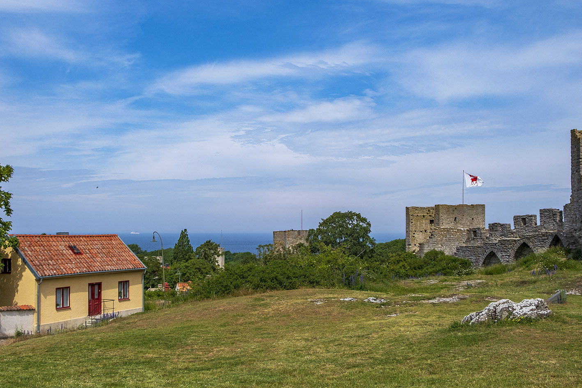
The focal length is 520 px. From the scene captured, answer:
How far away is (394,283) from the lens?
25.9m

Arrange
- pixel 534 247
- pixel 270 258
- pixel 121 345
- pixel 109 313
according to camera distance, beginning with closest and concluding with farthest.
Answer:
pixel 121 345 < pixel 109 313 < pixel 534 247 < pixel 270 258

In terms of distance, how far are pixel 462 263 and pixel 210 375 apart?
30503 mm

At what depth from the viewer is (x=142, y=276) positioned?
104ft

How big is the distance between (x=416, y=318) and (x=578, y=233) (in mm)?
22170

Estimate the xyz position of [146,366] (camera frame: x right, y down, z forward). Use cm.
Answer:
(-296, 354, 1089)

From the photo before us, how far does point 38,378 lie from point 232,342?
448cm

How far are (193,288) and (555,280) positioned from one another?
1605 centimetres

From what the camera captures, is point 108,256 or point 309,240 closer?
point 108,256

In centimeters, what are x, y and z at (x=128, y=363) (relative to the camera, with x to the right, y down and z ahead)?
(-345, 361, 1128)

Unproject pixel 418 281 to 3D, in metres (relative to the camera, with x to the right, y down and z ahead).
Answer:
(6.85, 4.70, 28.20)

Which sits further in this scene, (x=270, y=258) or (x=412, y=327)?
(x=270, y=258)

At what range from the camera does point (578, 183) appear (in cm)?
3168

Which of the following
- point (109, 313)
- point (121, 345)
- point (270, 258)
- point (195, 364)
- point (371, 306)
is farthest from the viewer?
point (270, 258)

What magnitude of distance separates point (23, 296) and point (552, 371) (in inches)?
972

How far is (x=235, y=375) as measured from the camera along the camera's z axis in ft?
31.4

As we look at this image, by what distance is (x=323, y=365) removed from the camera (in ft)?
32.3

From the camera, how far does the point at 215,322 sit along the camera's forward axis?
54.3ft

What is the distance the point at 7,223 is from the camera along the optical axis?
24.4 m

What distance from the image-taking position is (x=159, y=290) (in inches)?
1698

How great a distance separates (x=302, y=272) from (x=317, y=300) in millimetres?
4793

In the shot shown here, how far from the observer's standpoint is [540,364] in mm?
8232

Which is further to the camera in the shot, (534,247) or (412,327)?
(534,247)
